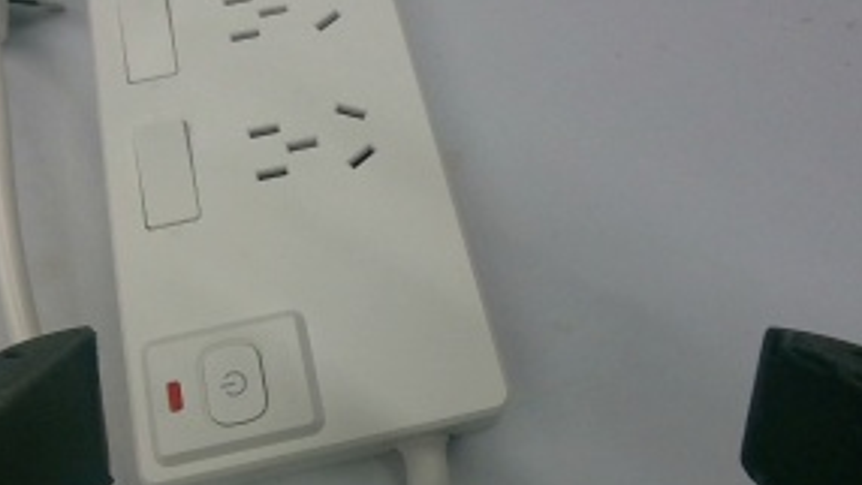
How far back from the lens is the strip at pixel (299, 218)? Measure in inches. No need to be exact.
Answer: 6
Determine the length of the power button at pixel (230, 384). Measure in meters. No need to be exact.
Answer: 0.02
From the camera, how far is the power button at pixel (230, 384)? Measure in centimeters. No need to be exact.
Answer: 15
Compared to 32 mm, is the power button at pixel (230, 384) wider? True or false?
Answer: False.
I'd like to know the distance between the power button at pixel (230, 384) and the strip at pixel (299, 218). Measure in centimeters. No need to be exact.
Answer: 4
